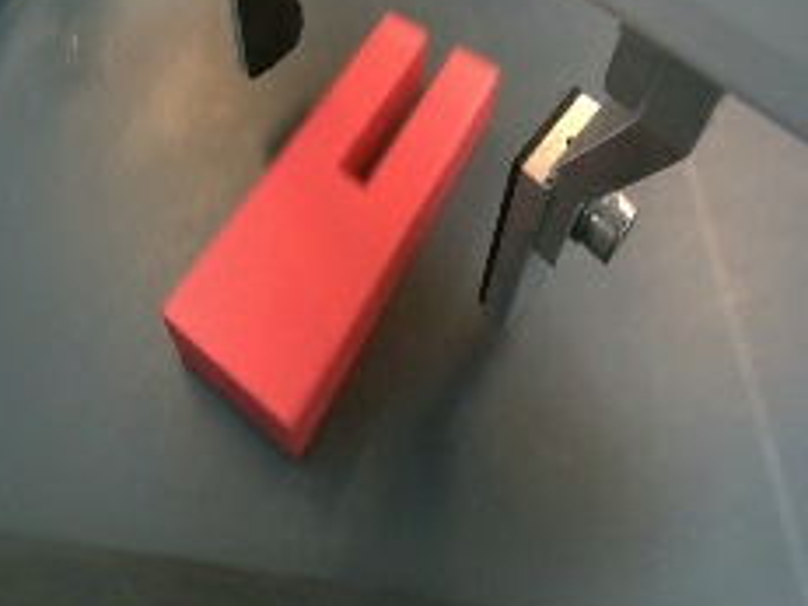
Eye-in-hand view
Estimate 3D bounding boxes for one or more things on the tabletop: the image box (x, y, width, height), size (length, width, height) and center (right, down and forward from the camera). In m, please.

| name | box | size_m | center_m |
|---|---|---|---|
| red slotted block | [164, 14, 336, 441] | [0.101, 0.041, 0.016] | [-0.014, -0.022, 0.148] |

